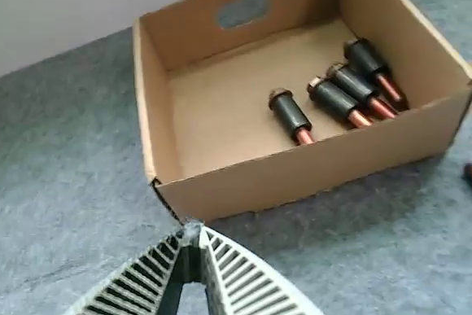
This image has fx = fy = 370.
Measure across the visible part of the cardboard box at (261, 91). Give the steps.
Real size ≈ 20.5 cm
Edges: (141, 126), (446, 40)
Size in pixels = √((446 − 141)² + (126 − 40)²) = 317 px
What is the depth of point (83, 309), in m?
0.086
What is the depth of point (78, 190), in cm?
34.4
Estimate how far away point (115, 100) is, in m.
0.389
